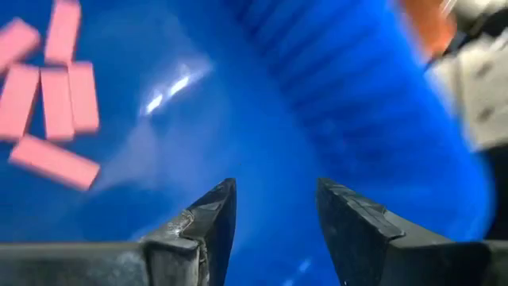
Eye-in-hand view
### Quick one: is the pink block near (40, 156) leftward of the tool tip? Answer yes or no.
Yes.

### Question for the scene: gripper goes 6.6cm ahead in its facing direction — is the pink block near (40, 156) still beyond it? Answer yes or no.
Yes.

